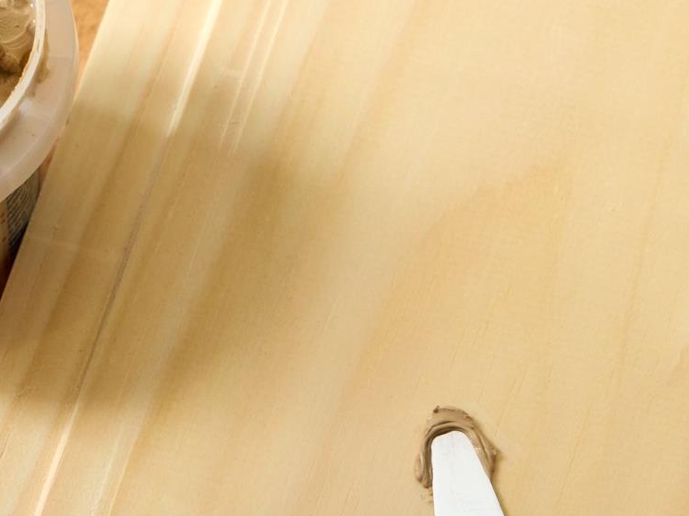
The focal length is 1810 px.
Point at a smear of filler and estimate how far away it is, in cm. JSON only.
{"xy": [453, 425], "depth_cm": 37.8}
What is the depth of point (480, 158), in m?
0.397
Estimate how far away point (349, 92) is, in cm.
40.0
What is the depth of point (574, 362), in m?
0.385
